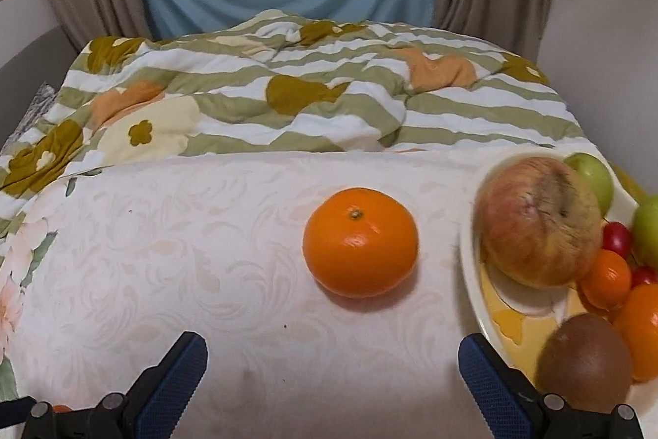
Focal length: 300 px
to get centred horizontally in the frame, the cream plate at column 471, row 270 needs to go left.
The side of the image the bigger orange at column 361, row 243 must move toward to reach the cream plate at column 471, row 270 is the right.
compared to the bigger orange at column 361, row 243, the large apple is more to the right in this shot.
